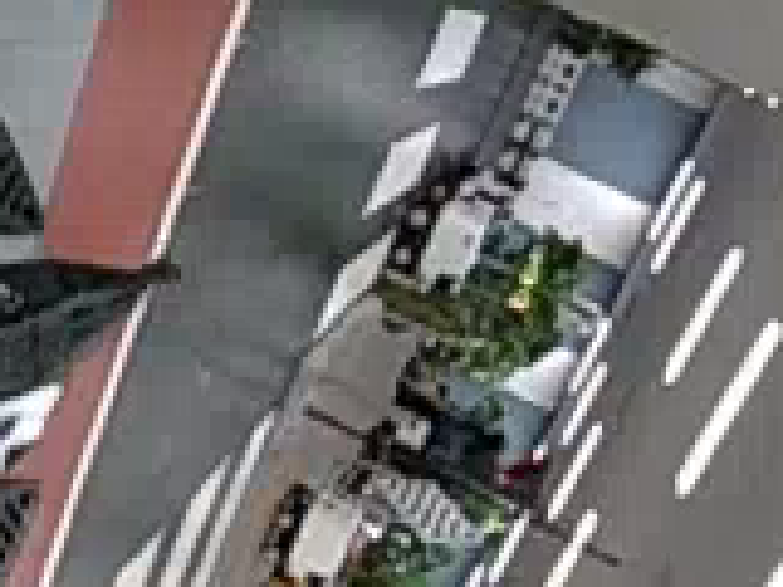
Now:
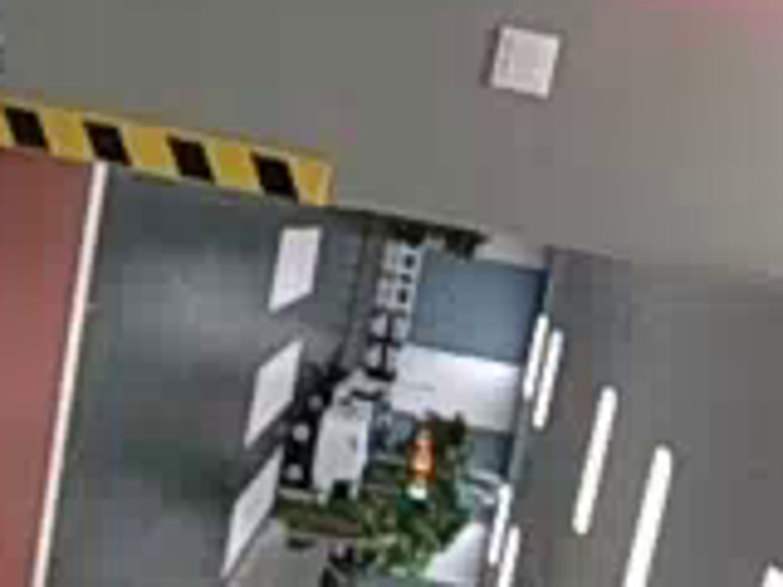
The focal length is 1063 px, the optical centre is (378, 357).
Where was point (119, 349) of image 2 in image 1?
[261, 91]
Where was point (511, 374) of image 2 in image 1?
[641, 211]
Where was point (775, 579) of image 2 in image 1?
out of view
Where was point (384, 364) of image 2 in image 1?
[515, 170]
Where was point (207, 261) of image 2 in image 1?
[366, 22]
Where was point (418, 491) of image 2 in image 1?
[518, 304]
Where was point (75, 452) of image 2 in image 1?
[200, 182]
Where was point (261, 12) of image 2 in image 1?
out of view
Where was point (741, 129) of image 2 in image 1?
out of view
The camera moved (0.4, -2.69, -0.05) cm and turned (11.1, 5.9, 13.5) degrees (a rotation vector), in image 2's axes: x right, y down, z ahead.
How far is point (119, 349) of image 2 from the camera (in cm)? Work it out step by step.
In image 1: (261, 91)
Lens distortion: small
With the camera's turn undone = (261, 91) rotated by (-11.1, -5.9, -13.5) degrees = (119, 344)
Shift in y = 344 - 349 = -5 px, too small to triangulate
Estimated depth ≈ 396.6 cm
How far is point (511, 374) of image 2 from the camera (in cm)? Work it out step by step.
In image 1: (641, 211)
Lens distortion: small
With the camera's turn undone = (641, 211) rotated by (-11.1, -5.9, -13.5) degrees = (509, 374)
Shift in x = 509 - 511 = -2 px, too small to triangulate
Estimated depth ≈ 1405.5 cm
